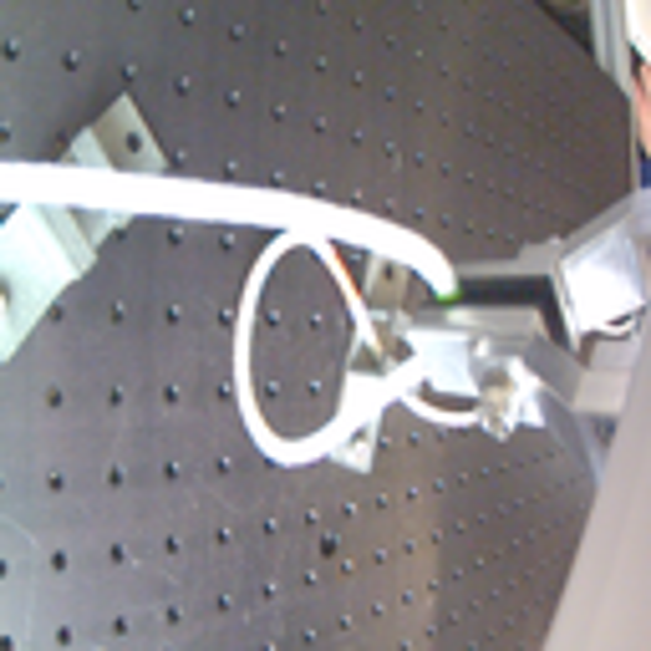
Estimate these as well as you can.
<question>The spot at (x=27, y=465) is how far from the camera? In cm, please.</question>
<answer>Approx. 18.6 centimetres</answer>
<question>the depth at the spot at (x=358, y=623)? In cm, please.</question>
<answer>Approx. 29.6 centimetres</answer>
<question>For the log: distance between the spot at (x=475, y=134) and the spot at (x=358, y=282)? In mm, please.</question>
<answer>Approx. 137 millimetres</answer>
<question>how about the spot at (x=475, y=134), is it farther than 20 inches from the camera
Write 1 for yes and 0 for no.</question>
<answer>0</answer>
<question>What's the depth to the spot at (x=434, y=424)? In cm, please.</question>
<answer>Approx. 33.2 centimetres</answer>
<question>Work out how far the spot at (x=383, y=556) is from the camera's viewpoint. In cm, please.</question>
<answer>Approx. 30.8 centimetres</answer>
